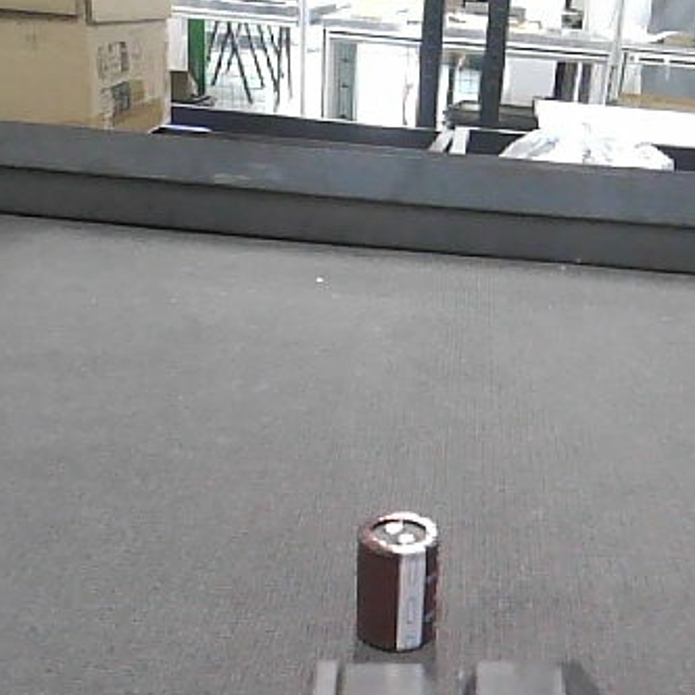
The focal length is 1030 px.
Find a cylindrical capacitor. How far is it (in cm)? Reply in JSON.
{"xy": [399, 543], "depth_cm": 36.0}
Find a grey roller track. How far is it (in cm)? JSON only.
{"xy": [88, 456], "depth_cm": 50.1}
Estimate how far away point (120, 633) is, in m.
0.374
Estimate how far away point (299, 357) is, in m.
0.644
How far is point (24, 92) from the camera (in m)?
0.890
